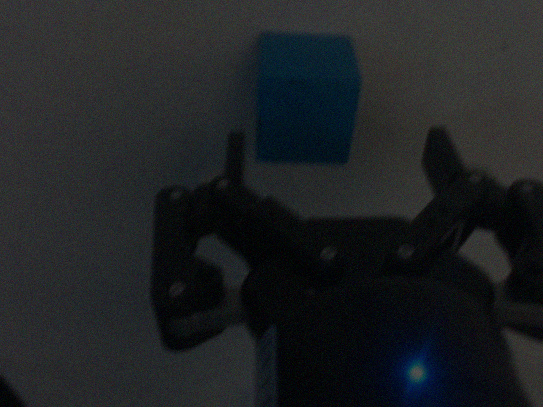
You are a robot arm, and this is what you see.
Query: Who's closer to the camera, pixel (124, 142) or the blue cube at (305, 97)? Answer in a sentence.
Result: The closer one is the blue cube at (305, 97).
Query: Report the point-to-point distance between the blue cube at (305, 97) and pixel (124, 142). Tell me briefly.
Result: Somewhere around 5.3 in.
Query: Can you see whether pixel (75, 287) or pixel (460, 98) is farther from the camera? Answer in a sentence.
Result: Pixel (75, 287) lies farther out.
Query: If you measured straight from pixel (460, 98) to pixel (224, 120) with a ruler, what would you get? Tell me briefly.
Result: Best guess: 5.5 in.
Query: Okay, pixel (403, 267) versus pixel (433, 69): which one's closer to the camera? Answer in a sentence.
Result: Pixel (403, 267) sits closer.
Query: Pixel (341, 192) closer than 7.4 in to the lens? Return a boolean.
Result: False
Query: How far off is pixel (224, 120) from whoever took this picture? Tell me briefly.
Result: Around 12.5 in.
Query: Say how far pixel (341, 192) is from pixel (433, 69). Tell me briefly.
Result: Estimated: 4.0 in.
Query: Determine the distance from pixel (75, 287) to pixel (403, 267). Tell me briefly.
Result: Looks like 13.9 in.
